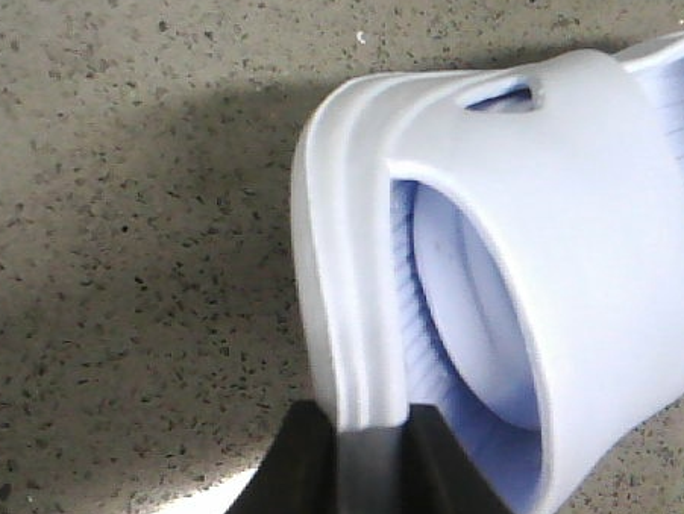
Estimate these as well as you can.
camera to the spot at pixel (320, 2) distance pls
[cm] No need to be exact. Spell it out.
Twenty-six centimetres.
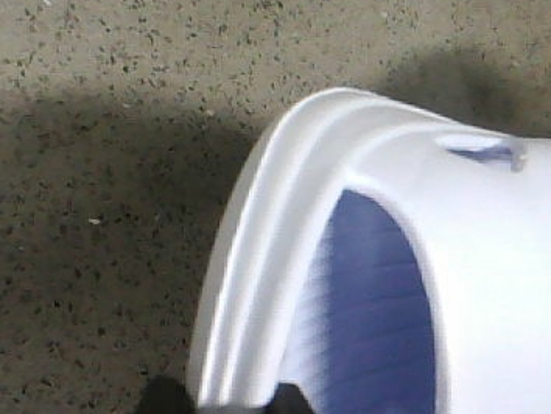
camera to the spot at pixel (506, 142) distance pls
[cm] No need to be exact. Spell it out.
Sixteen centimetres.
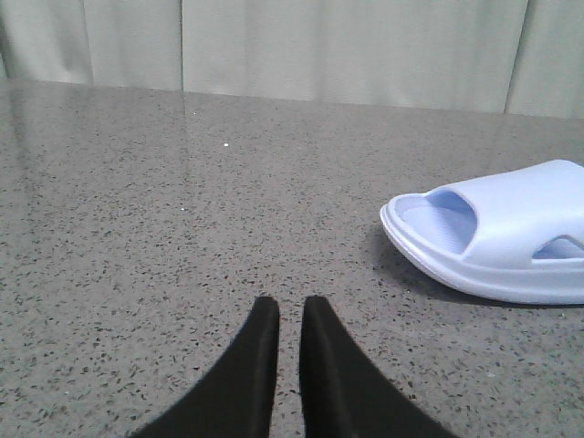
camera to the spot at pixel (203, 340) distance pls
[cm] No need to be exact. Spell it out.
Twenty-one centimetres.
